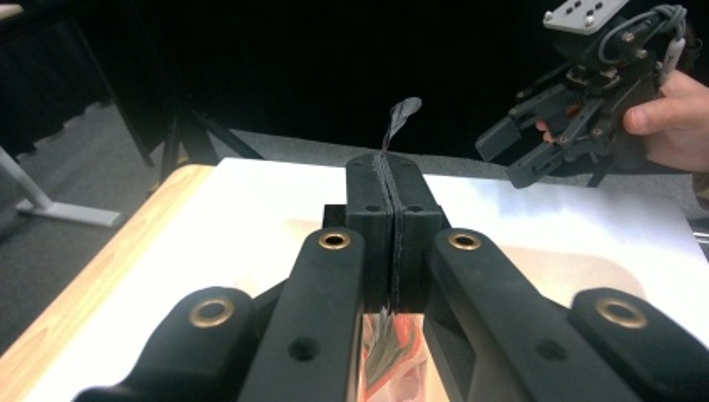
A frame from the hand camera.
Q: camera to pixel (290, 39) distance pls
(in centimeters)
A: approx. 114.5 cm
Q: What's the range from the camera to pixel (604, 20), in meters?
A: approx. 0.248 m
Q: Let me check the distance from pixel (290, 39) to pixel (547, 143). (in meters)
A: approx. 1.042 m
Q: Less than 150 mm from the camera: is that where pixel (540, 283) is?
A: nope
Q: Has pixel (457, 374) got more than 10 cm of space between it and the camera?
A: nope
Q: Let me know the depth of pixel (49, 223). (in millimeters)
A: approx. 1427 mm
